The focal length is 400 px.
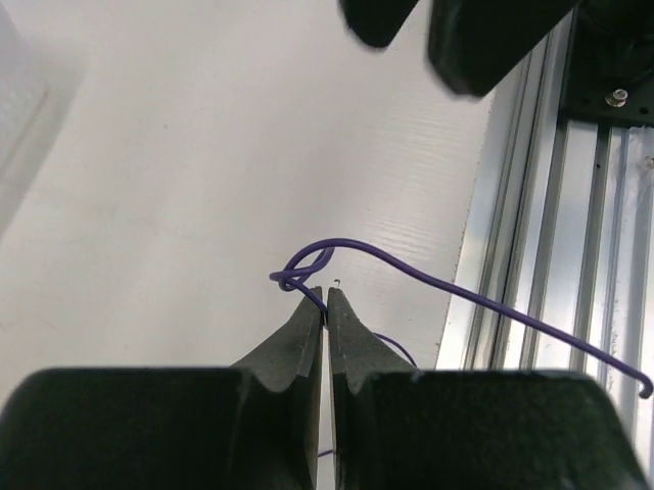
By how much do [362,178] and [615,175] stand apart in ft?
0.60

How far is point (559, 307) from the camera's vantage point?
262 mm

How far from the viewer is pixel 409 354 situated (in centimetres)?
26.0

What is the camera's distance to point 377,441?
30 mm

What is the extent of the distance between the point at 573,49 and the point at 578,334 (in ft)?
0.73

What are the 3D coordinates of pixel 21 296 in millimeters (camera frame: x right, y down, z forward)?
(-232, 34, 298)

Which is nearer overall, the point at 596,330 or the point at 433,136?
the point at 596,330

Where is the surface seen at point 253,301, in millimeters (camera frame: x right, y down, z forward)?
(-53, 35, 281)

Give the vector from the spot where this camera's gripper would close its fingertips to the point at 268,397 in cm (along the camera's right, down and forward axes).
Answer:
(-0.5, -0.2, -10.8)

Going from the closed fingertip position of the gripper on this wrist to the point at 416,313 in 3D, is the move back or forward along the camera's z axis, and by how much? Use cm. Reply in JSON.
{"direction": "forward", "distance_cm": 11.9}

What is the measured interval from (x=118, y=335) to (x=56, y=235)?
10.2 cm

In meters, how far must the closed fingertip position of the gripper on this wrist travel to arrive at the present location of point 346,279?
0.13

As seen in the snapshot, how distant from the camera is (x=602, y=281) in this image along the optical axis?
265 millimetres

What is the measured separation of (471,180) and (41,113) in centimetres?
37.3

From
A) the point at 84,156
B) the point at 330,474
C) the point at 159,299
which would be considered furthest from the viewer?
the point at 84,156

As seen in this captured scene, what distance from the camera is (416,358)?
0.852 ft

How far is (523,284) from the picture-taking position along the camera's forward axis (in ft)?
0.88

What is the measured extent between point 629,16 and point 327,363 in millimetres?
352

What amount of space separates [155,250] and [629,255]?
0.34 meters

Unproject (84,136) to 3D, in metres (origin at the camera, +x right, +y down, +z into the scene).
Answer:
(-0.211, -0.099, 0.341)

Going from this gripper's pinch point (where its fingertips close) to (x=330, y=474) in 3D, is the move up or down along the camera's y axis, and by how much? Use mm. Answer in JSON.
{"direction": "down", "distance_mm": 23}

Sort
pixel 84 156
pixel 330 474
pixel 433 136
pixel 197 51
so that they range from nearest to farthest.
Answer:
1. pixel 330 474
2. pixel 433 136
3. pixel 84 156
4. pixel 197 51

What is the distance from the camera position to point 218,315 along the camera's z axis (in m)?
0.28

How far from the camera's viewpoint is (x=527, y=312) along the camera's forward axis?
10.35 inches

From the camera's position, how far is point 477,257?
278mm

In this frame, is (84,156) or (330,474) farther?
(84,156)

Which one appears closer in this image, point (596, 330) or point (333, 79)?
point (596, 330)
